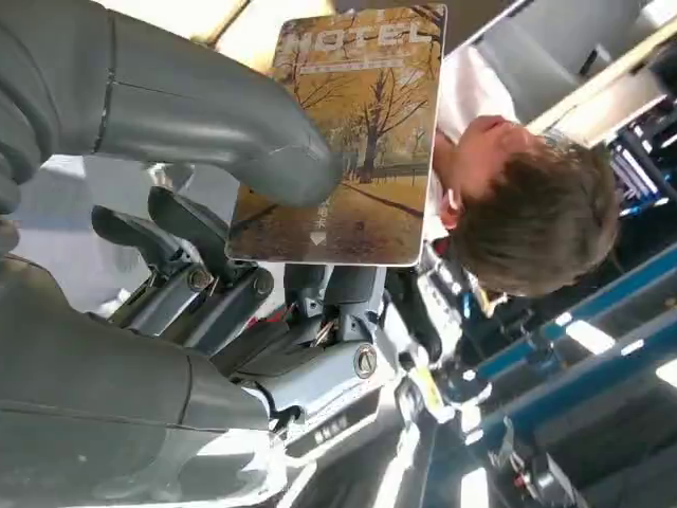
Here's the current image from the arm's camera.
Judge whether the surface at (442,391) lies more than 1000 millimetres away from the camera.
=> Yes.
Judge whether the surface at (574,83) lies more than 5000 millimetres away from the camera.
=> No.
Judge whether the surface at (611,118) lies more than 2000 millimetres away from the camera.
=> Yes.
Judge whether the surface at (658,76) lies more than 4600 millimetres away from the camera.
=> No.
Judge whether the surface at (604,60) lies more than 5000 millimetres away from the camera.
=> No.
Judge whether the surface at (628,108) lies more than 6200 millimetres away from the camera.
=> No.
